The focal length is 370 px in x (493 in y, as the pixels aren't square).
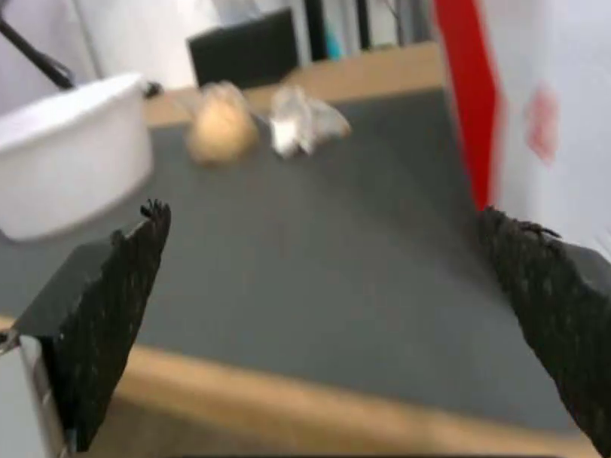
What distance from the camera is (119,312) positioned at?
91 millimetres

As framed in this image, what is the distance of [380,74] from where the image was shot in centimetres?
60.5

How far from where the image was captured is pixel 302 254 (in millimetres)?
286

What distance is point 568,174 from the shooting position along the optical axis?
16.3cm

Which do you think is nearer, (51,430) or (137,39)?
(51,430)

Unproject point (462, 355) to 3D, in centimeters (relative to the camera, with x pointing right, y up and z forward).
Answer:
(8.1, -4.9, 19.3)

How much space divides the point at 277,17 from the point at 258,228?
507 millimetres

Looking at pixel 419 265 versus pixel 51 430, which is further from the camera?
pixel 419 265

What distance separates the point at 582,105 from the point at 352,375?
0.140 m

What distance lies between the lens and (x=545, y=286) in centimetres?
9.3

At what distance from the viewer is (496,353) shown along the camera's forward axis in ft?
0.620

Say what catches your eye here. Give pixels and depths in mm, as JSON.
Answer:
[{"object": "beige wrapped ball", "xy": [221, 127], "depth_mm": 442}, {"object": "crumpled white tissue", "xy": [303, 121], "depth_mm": 420}, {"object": "black tissue box", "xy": [246, 52], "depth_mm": 725}, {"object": "white bowl", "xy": [54, 164], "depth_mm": 373}]

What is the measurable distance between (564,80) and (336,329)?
14.6 cm

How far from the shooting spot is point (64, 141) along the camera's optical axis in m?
0.368

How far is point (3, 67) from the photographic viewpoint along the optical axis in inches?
39.93

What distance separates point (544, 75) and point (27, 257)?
1.600 feet

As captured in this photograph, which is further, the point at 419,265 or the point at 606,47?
the point at 419,265

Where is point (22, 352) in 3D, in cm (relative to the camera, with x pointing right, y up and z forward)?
(-5.3, -1.7, 6.6)
